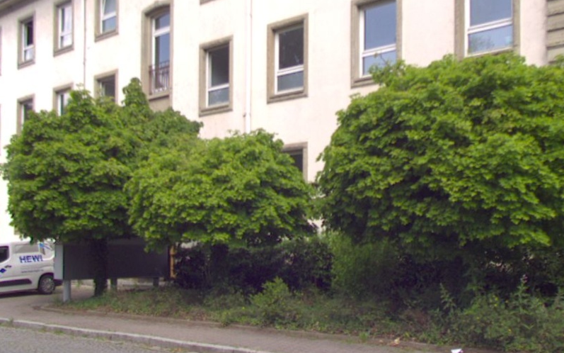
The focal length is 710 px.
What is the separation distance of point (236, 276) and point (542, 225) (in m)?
9.99

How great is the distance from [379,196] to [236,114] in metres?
11.4

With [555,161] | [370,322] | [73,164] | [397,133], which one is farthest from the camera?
[73,164]

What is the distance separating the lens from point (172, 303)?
49.5 feet

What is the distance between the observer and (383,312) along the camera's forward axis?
11.9m

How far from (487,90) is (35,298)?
56.3 ft

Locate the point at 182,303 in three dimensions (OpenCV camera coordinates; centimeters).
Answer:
(-227, 283, 1593)

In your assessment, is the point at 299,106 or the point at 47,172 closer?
the point at 47,172

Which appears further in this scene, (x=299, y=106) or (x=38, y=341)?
(x=299, y=106)

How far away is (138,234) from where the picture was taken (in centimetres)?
1697

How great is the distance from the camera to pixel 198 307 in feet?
50.3

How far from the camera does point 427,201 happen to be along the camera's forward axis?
11.0 m

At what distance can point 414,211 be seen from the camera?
10.5 m

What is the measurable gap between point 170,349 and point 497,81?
6826 mm

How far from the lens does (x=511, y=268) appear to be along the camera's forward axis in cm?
1498

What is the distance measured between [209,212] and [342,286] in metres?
3.07

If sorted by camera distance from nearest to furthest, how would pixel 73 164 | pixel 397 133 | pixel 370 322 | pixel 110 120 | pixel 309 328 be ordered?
1. pixel 397 133
2. pixel 370 322
3. pixel 309 328
4. pixel 73 164
5. pixel 110 120

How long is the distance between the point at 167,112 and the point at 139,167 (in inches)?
275

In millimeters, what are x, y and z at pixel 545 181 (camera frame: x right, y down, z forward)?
(3595, 80, 9834)

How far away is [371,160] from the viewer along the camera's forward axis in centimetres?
1087

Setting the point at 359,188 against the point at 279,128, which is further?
the point at 279,128

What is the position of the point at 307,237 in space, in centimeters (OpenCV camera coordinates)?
(54, 130, 1540)

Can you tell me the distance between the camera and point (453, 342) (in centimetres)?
1053
